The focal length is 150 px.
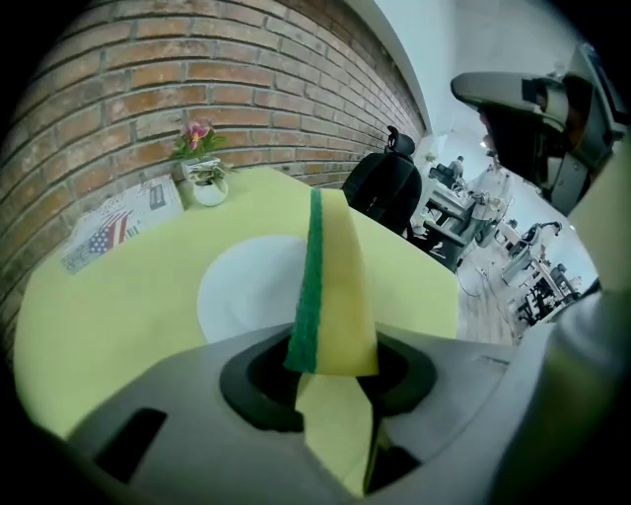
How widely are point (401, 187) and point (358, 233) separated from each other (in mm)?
381

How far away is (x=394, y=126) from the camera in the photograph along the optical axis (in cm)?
92.8

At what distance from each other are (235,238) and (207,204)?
0.107 metres

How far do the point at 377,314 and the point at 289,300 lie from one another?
0.094 metres

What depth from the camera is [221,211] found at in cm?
22.5

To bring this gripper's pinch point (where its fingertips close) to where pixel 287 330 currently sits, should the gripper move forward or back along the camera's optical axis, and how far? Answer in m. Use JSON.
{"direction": "back", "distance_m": 0.021}

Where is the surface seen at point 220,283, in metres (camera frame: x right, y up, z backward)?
(-0.096, -0.032, -0.128)

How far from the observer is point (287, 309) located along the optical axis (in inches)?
5.27

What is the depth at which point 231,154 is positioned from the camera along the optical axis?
33.9 centimetres

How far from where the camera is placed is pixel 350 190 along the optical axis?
0.556 meters

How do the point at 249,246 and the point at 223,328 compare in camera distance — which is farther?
the point at 249,246

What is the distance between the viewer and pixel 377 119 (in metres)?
0.723

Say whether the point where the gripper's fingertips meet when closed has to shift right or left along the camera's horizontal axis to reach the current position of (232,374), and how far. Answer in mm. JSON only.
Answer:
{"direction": "left", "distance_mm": 44}

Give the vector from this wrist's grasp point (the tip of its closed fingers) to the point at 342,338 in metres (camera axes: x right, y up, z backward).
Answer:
(0.005, 0.006, 0.037)

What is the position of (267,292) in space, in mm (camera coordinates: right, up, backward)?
(-51, -42, -141)

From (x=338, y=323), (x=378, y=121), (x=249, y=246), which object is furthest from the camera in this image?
(x=378, y=121)

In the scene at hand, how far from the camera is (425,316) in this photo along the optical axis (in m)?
0.153

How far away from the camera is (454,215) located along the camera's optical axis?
0.897m

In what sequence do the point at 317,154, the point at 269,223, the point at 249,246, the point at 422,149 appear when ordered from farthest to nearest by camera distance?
the point at 422,149, the point at 317,154, the point at 269,223, the point at 249,246

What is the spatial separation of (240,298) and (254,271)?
1.31 inches

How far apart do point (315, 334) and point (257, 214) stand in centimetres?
21.9

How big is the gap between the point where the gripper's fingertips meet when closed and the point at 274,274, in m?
0.078

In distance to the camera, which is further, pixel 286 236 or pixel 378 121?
pixel 378 121

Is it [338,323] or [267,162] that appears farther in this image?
[267,162]

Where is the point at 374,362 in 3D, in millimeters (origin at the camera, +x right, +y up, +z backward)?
(30, -61, -67)

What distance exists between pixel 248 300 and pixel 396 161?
64.6 cm

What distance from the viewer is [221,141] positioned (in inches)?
9.00
